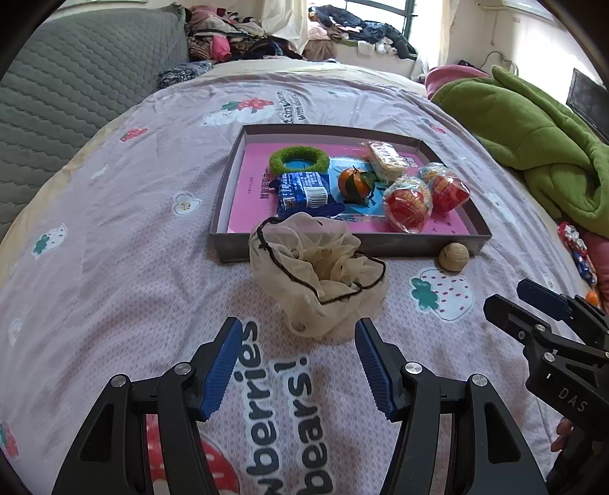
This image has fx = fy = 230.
Query: Checking: how far is the shallow grey box at x=292, y=243 from my camera right now in mm? No need to be exact. Leave out the unit.
Result: 144
Query: Which has the larger distance to the camera, the tangerine at x=356, y=182 or the walnut at x=453, y=257?
Result: tangerine
Query: What's the z-distance of the wrapped cracker at x=386, y=160 from the camera in mm? No need to be exact. Leave out the unit.
Result: 271
Query: Next: depth of pixel x=217, y=115 minus depth of the blue snack pack at x=302, y=192. Give it in mm. No need to be exact. Leave out the unit.
Result: 167
Query: what is distance of pixel x=236, y=65 to the camera
Give it in mm. No need to be exact. Leave out the unit.
Result: 950
Query: How far does the walnut at x=453, y=257 sit from the blue snack pack at x=302, y=192 in mm? No need to be exact. Leave out the unit.
Result: 162
Query: Find the depth of pixel x=214, y=419. Give it in mm. No need to be exact. Leave out the unit.
Result: 121
Query: What's the z-distance of pixel x=203, y=297 from the camera in mm? No need to be exact. Leave out the unit.
Result: 175
